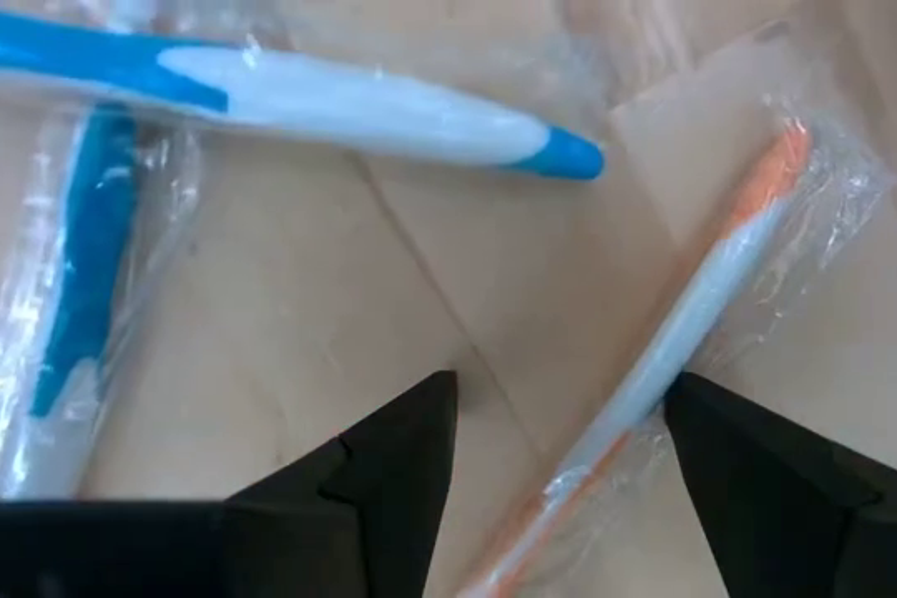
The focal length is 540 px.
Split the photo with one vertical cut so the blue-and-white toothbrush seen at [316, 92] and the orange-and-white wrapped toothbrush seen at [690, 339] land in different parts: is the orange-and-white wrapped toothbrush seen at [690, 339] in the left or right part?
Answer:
right
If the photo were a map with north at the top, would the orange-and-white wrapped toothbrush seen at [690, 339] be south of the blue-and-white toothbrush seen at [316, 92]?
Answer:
yes
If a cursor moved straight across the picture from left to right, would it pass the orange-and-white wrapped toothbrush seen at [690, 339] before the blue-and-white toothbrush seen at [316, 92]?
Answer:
no
